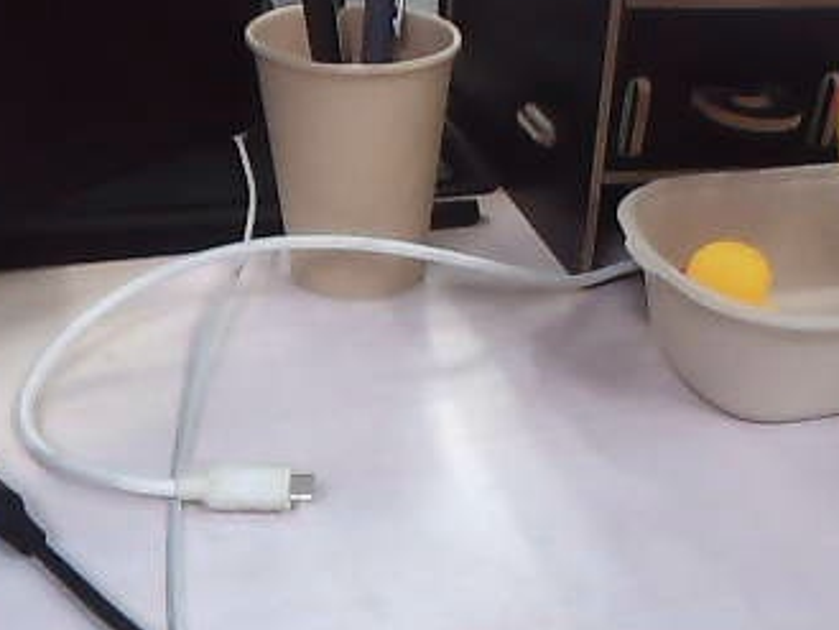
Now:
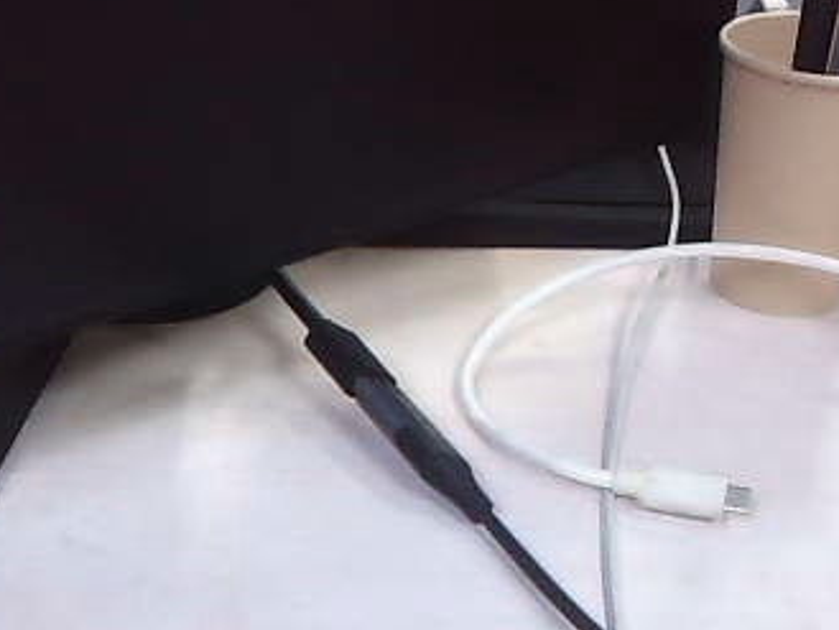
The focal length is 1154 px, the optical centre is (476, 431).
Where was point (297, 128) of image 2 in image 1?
out of view
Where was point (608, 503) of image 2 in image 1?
[174, 512]
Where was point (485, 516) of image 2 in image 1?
[36, 547]
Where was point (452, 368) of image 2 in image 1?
[12, 396]
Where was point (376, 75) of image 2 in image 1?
out of view
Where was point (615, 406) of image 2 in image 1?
[189, 412]
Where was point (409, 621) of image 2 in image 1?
out of view
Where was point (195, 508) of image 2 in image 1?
out of view
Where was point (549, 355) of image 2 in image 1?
[121, 369]
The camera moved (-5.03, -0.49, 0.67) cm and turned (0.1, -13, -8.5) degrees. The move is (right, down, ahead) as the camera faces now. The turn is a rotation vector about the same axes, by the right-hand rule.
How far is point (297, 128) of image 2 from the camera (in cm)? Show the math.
Match in image 1: out of view, so can't triangulate
Estimated depth ~ 32.9 cm
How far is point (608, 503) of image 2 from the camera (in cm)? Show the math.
Match in image 1: (174, 512)
Lens distortion: small
Without the rotation = (174, 512) rotated by (-0.1, 13, 8.5) degrees = (433, 486)
Shift in x = 433 - 608 = -175 px
Pixels from centre = 433 - 476 = -43 px
Depth = (focal length * move right - pixels from centre * move ahead) / shift = (1154 * (-5.03) - (-43) * 0.67) / (-175) = (-5804.62 - (-28.81)) / (-175) = -5775.81 / (-175) = 33.0 cm
